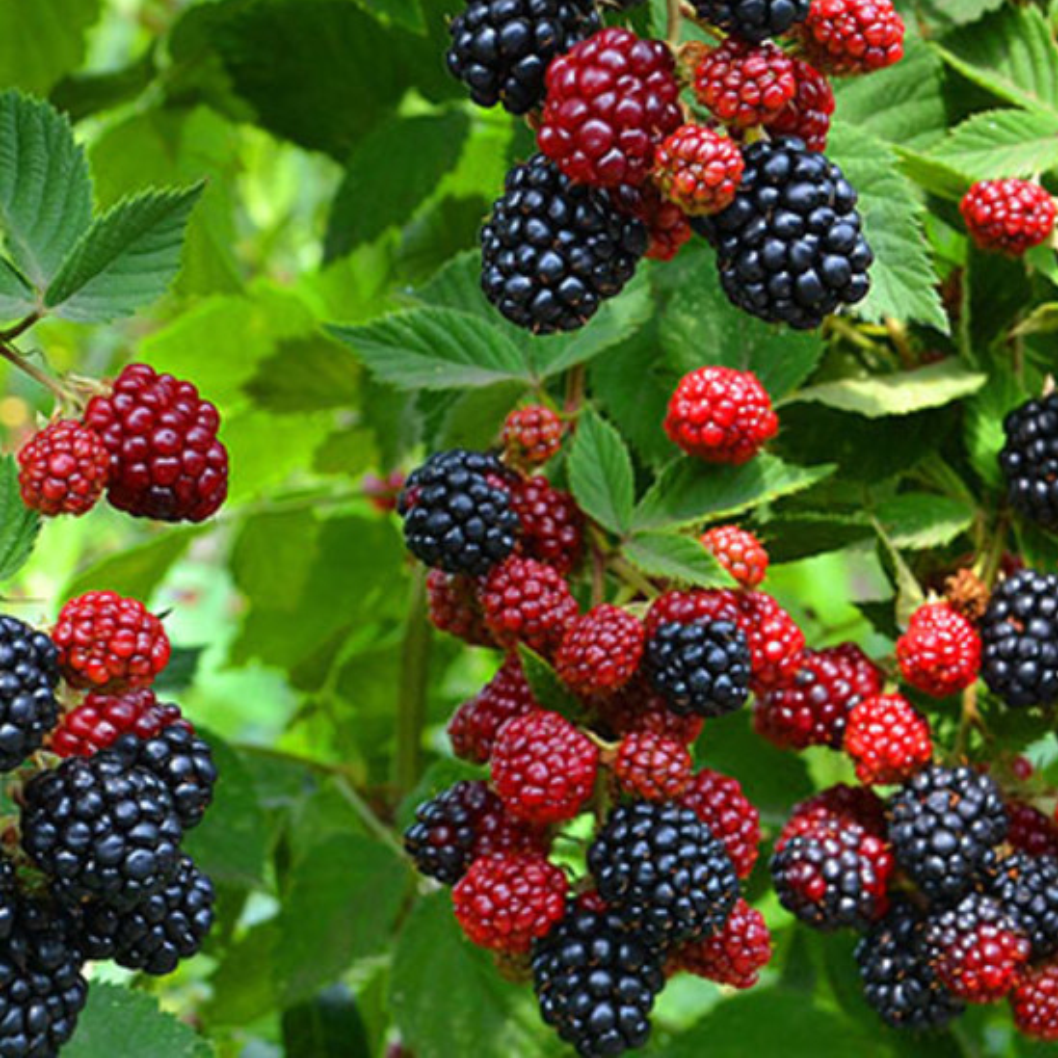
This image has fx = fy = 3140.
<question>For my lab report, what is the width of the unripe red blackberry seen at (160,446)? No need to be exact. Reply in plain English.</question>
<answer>Maybe 2 centimeters.</answer>
